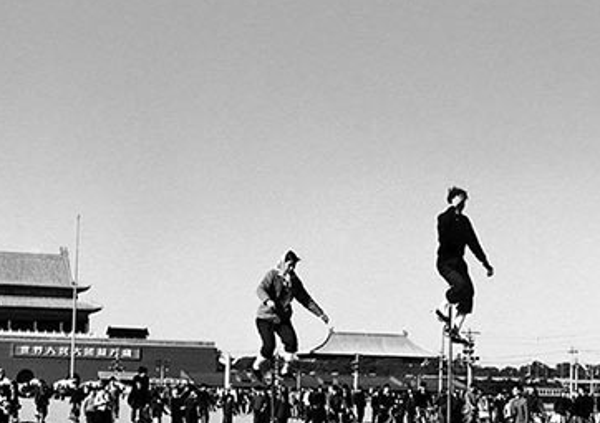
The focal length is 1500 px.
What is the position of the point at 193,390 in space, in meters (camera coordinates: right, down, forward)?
(-2.06, 3.45, 28.98)

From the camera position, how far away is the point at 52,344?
55242 millimetres

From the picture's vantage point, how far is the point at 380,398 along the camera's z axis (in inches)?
1212

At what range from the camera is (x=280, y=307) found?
11.4m

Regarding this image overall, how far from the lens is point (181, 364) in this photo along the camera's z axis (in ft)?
200

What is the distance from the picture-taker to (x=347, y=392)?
111 ft

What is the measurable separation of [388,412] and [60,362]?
27808mm

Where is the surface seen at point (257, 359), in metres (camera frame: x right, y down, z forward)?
(-0.33, 1.17, 11.86)

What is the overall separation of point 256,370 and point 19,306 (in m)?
47.9

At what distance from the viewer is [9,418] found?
2158 cm

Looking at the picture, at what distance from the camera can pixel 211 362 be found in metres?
61.9

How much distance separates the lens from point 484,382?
32.7 metres

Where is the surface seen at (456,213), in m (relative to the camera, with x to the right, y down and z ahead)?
(0.96, 0.01, 9.23)

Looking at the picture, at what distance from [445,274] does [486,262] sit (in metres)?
0.30

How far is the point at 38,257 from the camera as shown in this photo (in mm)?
61291
